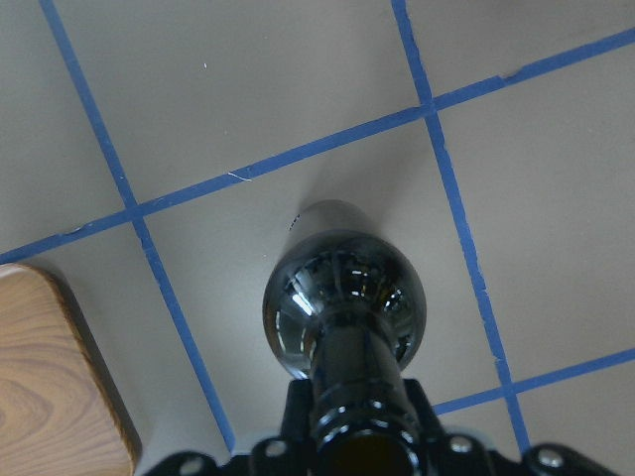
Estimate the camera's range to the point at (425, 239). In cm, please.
approximately 35.9 centimeters
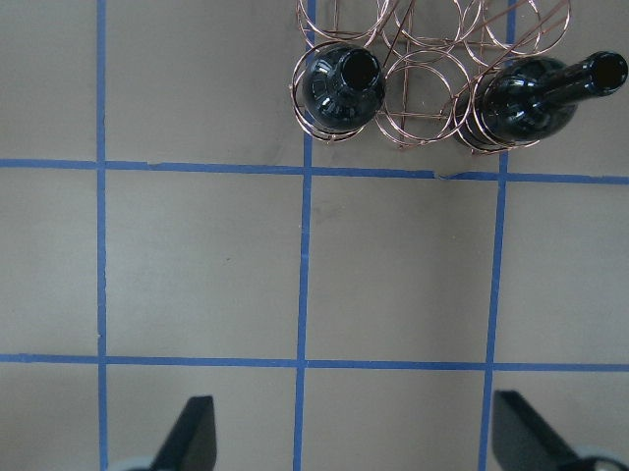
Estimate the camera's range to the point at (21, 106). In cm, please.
approximately 52.7 centimeters
